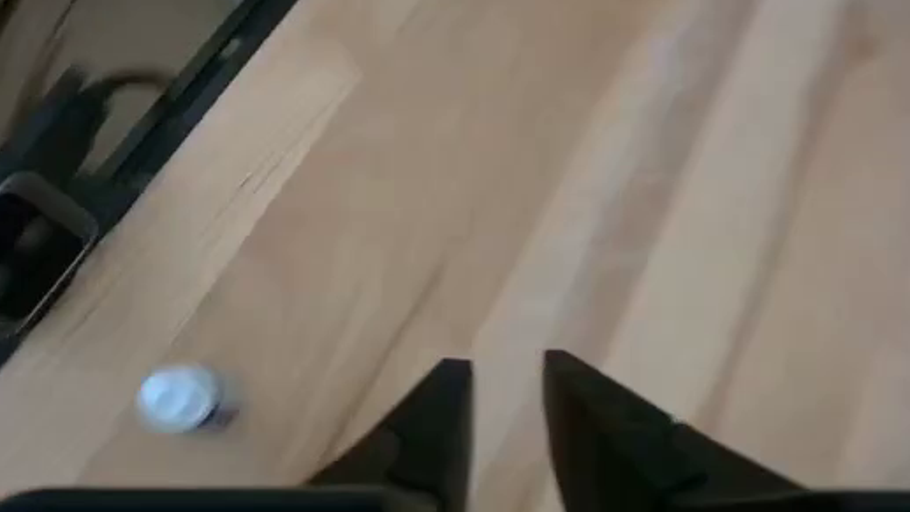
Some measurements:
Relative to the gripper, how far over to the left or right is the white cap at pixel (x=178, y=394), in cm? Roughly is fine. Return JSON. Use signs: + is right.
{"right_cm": -9}
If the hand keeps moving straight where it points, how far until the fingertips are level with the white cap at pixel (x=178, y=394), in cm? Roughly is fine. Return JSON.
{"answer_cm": 4}
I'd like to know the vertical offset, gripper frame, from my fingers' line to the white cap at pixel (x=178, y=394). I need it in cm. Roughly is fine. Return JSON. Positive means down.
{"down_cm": 3}
